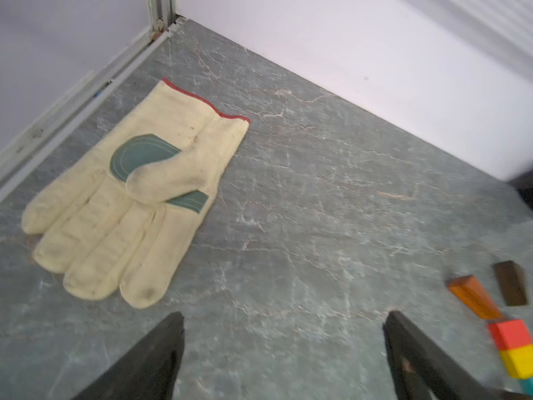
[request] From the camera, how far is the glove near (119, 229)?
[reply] Depth: 209 mm.
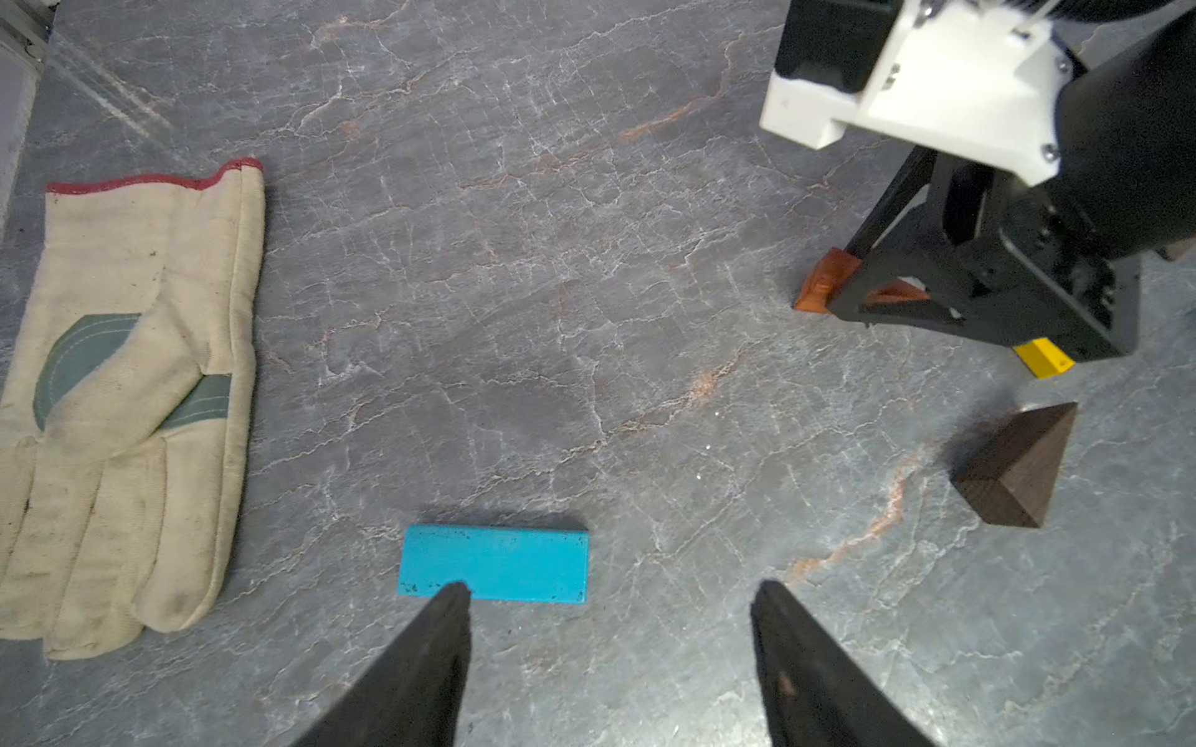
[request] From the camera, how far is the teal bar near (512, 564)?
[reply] Depth: 202 mm.
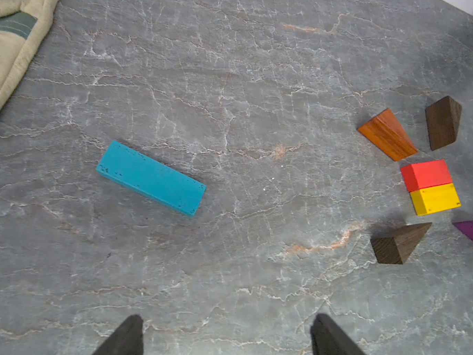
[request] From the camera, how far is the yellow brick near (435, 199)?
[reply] Depth: 281 mm.
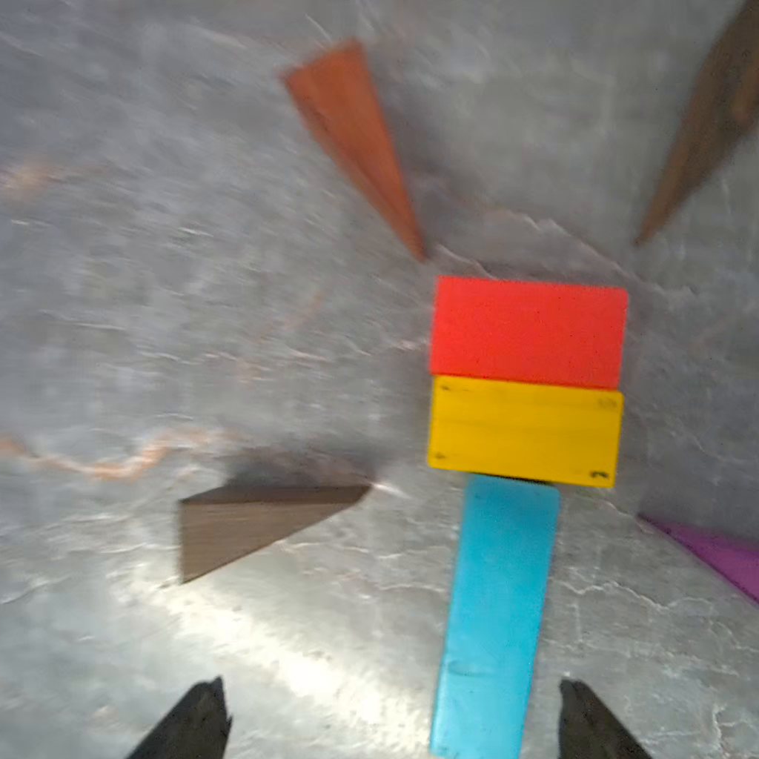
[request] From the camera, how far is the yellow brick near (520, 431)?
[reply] Depth: 159 mm.
